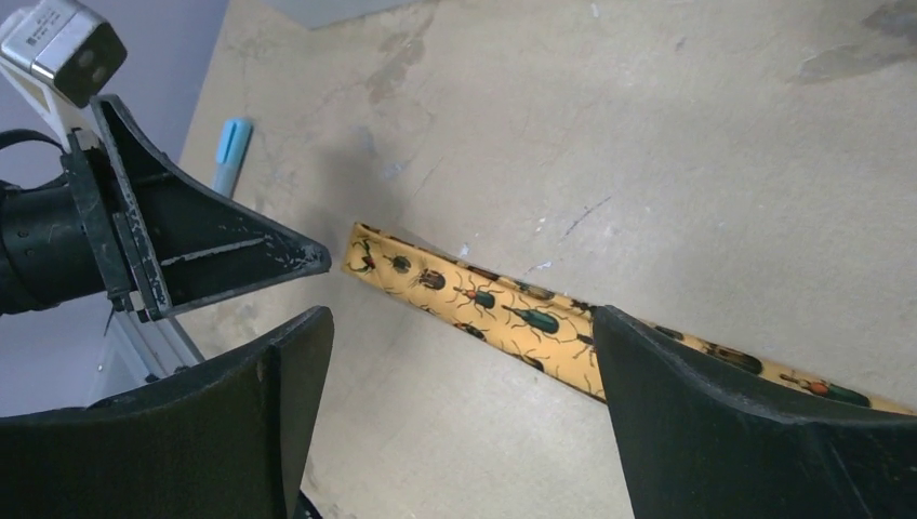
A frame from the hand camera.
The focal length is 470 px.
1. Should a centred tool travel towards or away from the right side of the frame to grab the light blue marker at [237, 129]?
Away from.
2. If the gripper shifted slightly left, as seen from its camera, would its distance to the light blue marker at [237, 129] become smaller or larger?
Smaller.
